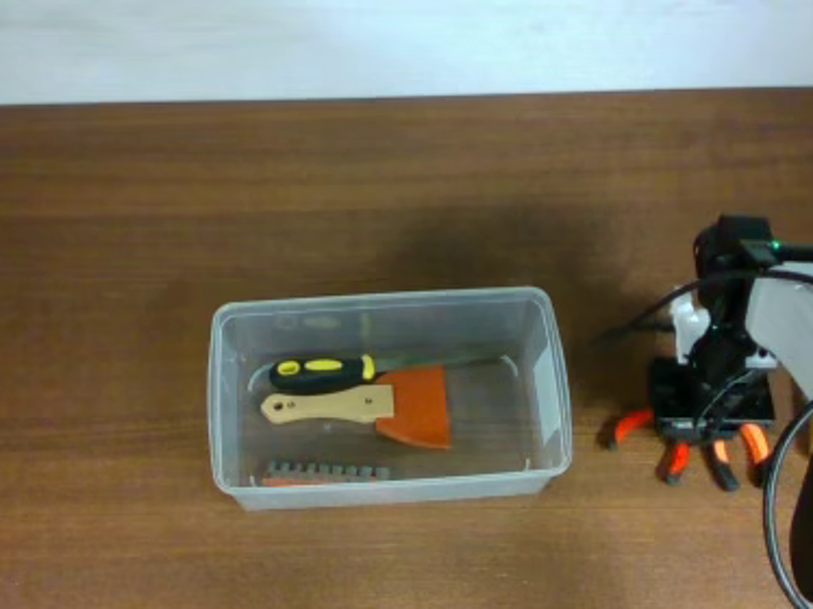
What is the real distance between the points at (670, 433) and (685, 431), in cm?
1.3
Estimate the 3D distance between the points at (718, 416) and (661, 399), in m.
0.049
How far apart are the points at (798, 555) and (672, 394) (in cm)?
31.2
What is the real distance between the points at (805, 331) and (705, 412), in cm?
22.8
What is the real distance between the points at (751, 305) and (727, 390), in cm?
13.1
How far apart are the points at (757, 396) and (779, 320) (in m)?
0.217
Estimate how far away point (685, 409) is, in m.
0.858
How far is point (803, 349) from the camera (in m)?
0.630
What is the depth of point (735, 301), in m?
0.724
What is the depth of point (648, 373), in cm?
88.2
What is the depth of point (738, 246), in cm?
72.9
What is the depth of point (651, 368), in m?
0.878
